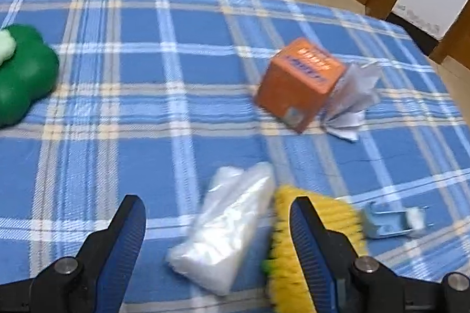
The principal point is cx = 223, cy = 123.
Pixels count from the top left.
Suppose the camera sits at the origin with axes x right, y down, z forward. Where, in cm, is the white wrapper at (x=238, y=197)?
=> (0.9, 3.9, 16.0)
